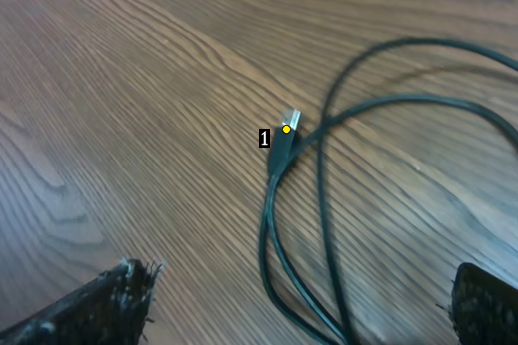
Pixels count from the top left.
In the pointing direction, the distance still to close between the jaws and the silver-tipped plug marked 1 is 12.5 centimetres.
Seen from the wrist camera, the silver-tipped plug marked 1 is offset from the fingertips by 1.3 centimetres left.
